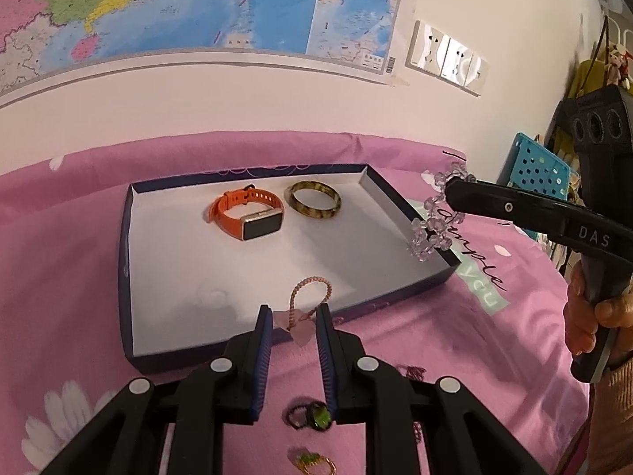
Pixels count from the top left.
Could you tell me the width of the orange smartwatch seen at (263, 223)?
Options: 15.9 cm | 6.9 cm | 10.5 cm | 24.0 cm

6.9 cm

